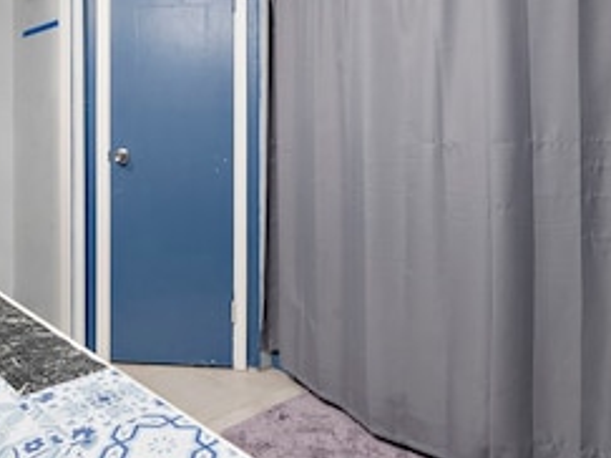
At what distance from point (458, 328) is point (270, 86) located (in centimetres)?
128

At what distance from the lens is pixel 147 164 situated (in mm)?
2392

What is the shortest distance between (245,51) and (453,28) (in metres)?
0.98

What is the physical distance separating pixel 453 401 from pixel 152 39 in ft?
6.14

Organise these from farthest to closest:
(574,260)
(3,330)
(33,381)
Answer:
1. (574,260)
2. (3,330)
3. (33,381)

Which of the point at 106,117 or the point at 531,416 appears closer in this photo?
the point at 531,416

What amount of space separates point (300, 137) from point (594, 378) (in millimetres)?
1309

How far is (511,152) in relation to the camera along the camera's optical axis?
169 centimetres

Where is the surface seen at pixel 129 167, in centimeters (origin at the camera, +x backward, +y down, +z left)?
(-239, -32, 85)

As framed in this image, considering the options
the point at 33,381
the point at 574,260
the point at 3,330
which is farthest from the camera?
the point at 574,260

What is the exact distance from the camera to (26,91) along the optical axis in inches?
103

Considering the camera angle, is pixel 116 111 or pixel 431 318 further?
pixel 116 111

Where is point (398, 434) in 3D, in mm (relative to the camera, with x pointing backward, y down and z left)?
(-2068, 650, -293)

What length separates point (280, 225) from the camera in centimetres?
247

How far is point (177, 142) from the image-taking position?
7.79ft

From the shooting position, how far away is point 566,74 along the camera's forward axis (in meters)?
1.55

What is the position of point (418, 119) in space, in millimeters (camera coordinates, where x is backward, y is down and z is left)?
(-1857, -418, -385)

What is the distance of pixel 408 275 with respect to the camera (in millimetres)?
1994

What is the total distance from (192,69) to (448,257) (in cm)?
136

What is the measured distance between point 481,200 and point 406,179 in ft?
0.92

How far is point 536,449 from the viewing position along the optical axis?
6.11ft

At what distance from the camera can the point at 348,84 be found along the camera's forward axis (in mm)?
2048
